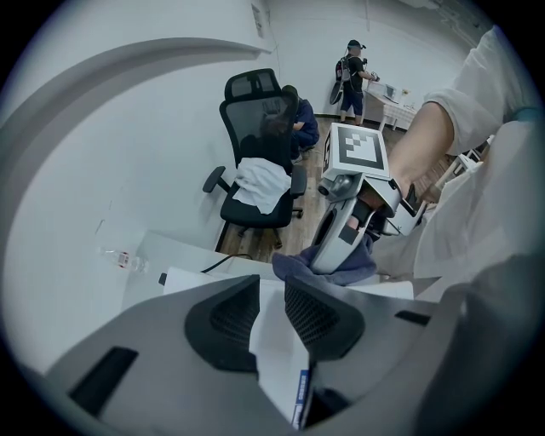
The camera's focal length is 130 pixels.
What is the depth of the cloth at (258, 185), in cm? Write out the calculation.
True size ≈ 34.2 cm
Edge pixels: (249, 204), (271, 162)
Size in the image = √((271 - 249)² + (204 - 162)²) = 47 px
Depth = focal length · true size / size in the image = 130 · 34.2 / 47 = 94.6 cm
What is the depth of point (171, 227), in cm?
66.1
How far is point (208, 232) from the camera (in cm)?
102.0
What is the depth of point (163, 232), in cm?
60.5
